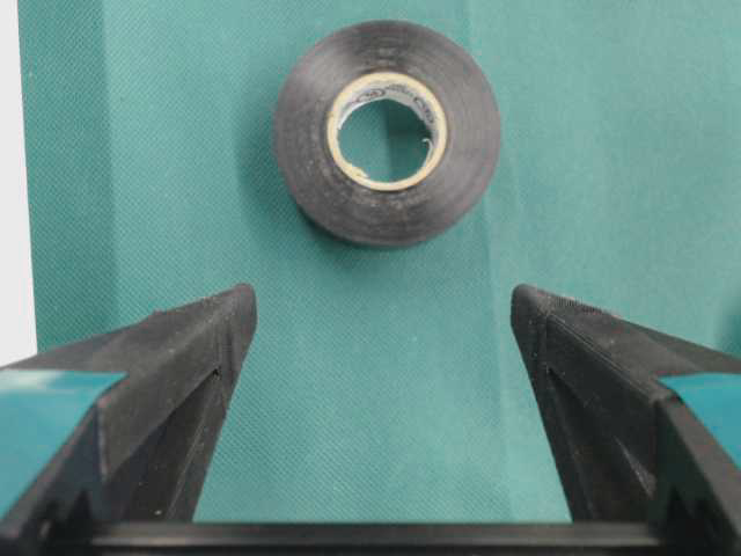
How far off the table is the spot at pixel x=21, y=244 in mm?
36 mm

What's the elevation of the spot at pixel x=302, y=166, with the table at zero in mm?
17 mm

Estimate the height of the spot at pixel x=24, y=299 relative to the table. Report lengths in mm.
35 mm

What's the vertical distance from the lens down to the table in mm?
236 mm

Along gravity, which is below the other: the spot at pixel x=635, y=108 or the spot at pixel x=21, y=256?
The spot at pixel x=635, y=108

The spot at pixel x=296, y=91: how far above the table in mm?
18 mm

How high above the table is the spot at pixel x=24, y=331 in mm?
35 mm

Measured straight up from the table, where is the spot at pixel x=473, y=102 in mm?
19 mm

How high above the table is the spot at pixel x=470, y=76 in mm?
19 mm

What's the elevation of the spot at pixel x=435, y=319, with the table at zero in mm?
0 mm

